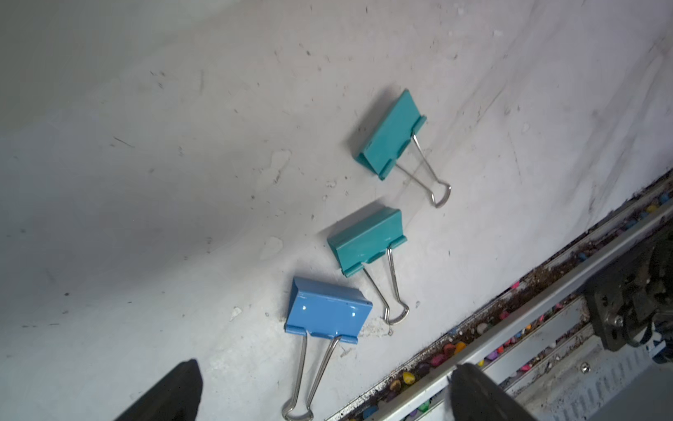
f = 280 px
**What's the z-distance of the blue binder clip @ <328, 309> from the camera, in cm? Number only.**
17.4

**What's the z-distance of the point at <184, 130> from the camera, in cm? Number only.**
16.6

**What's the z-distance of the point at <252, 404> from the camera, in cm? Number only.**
18.2

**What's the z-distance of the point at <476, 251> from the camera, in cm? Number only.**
22.7

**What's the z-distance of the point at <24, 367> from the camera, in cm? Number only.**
14.8

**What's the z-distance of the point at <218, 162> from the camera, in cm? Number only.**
17.2

